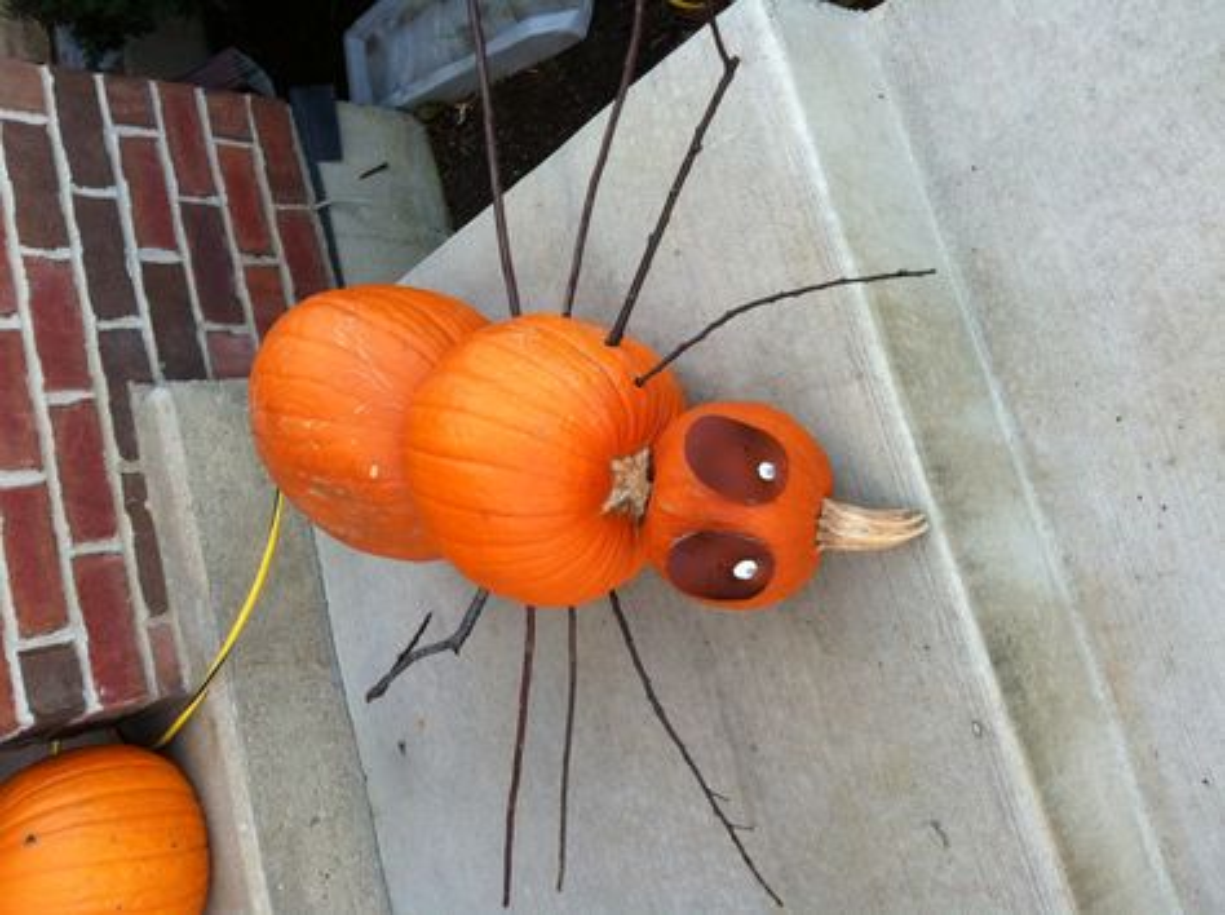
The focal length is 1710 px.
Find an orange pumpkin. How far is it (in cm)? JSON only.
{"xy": [538, 458], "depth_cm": 159.2}
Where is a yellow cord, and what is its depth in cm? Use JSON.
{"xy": [233, 629], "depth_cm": 227.1}
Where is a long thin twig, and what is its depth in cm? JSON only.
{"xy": [675, 187], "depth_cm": 158.2}
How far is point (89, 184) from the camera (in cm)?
234.7
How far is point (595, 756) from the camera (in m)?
1.996
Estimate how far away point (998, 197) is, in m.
1.781
